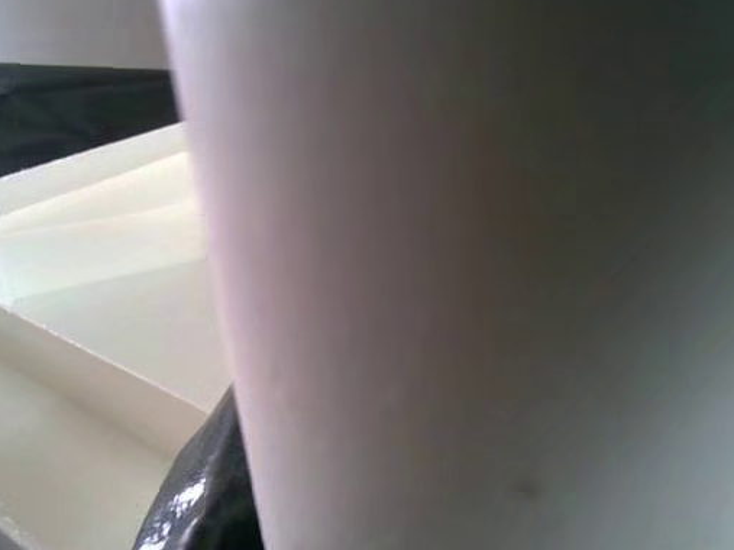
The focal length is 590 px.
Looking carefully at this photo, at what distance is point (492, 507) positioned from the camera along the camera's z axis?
0.181ft

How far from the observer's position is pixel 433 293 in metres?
0.05

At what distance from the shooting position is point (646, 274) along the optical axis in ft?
0.15

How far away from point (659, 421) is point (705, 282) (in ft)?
0.04

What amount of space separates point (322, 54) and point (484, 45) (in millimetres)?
13

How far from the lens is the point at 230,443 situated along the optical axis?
0.06m

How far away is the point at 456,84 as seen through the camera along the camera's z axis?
0.144ft

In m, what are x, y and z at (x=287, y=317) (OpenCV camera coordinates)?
(-0.008, 0.004, 0.056)

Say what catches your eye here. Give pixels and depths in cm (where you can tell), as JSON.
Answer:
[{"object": "leg", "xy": [505, 284], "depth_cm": 4.7}, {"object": "white tray", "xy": [58, 313]}]

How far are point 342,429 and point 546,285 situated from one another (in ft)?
0.08

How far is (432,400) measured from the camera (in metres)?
0.05

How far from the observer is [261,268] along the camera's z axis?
2.21 inches

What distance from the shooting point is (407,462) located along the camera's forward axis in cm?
5.5

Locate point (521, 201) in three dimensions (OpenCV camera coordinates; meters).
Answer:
(0.012, -0.006, 0.045)
